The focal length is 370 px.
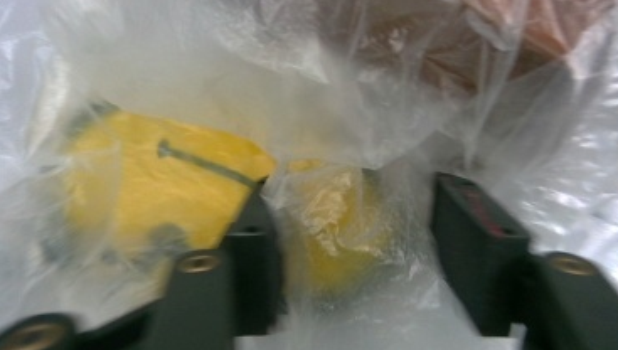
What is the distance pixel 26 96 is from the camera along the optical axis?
152 millimetres

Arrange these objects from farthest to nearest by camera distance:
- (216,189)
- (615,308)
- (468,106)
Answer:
1. (216,189)
2. (468,106)
3. (615,308)

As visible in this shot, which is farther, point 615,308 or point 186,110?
point 186,110

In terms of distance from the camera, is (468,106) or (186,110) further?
(186,110)

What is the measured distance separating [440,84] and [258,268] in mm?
83

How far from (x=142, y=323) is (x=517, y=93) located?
0.120m

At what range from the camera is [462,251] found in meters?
0.086

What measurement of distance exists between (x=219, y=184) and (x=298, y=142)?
3.4 centimetres

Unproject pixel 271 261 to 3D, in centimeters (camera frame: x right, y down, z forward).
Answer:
(-0.8, 1.9, 8.2)

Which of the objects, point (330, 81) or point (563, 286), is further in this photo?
point (330, 81)

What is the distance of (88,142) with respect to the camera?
5.83 inches

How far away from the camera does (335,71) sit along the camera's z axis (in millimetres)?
130

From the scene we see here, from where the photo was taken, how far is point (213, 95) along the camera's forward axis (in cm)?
14.4

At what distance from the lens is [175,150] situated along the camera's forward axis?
146mm

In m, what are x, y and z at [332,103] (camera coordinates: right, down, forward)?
(0.008, -0.025, 0.127)

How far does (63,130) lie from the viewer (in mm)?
149

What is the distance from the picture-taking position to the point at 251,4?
0.143 meters

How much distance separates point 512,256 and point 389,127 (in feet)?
0.197

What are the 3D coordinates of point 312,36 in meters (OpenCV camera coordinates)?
(0.001, -0.051, 0.134)

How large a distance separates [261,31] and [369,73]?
0.045 m

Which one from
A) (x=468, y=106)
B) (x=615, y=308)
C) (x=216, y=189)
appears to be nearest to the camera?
(x=615, y=308)

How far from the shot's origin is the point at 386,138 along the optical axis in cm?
12.1
